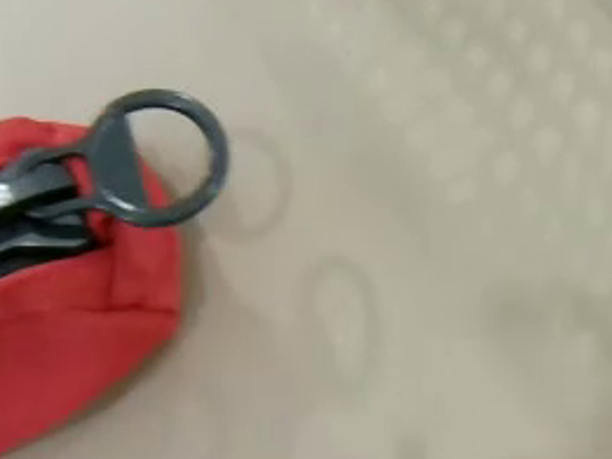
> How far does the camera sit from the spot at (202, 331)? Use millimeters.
I'd say 288 millimeters.
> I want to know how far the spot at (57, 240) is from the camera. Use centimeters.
That's 22.6 centimeters.
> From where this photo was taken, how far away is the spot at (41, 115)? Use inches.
Looks like 13.1 inches.
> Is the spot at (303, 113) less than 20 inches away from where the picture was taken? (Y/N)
Y
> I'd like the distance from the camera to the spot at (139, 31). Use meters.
About 0.320 meters.
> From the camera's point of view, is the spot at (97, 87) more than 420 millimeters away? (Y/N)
N
